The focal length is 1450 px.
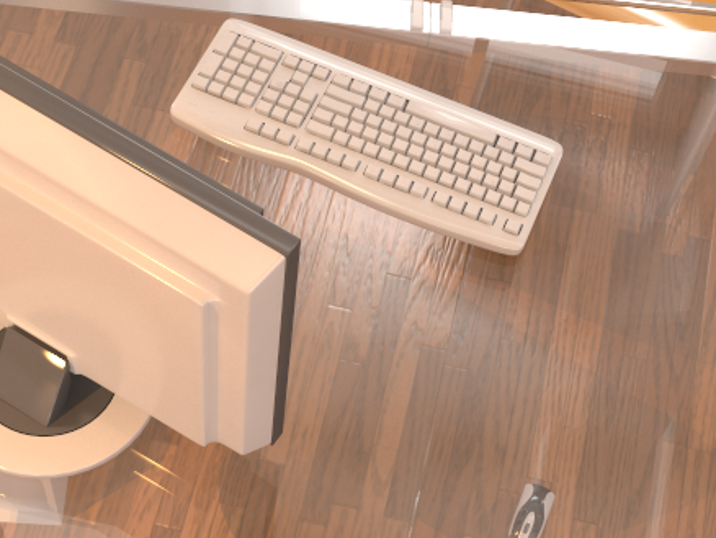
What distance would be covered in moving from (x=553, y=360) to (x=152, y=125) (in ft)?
1.88

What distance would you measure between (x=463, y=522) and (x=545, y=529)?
0.30ft

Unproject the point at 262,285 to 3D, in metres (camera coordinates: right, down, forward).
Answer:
(-0.08, 0.01, 1.26)

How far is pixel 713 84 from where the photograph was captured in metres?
1.95

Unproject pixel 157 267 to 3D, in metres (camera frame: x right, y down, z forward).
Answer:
(-0.18, 0.00, 1.31)

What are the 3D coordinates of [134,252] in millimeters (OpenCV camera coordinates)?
(-198, -13, 1315)

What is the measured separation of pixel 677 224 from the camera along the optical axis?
1.82 m

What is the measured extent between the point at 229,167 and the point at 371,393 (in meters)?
0.35

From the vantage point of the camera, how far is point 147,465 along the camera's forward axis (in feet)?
5.19

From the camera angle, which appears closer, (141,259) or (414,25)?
(141,259)

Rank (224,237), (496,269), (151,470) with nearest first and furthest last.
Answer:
(224,237)
(151,470)
(496,269)

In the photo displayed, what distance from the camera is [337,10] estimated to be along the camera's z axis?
1959 millimetres

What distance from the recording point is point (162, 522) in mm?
1548

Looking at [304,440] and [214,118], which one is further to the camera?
[214,118]

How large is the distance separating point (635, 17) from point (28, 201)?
39.1 inches

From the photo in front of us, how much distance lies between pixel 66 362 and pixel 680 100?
2.93 feet

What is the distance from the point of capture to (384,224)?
5.84ft

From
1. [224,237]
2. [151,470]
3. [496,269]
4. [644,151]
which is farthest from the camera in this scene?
[644,151]

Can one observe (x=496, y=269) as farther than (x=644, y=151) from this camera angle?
No

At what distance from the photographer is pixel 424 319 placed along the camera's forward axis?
1.71m

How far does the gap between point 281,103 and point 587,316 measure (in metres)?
0.46

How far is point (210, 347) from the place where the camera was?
1.37 m

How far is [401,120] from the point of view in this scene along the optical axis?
1.84 metres
